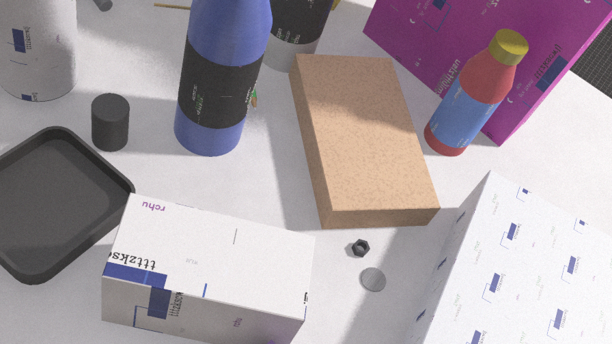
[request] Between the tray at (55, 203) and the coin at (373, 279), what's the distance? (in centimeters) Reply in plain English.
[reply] roughly 25.9 cm
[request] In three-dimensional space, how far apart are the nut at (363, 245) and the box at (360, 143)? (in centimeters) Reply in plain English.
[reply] Roughly 9.1 cm.
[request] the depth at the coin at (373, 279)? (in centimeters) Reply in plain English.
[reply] 53.9 cm or so.
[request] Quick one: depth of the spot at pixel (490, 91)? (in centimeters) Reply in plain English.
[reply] I'd estimate 56.6 cm.
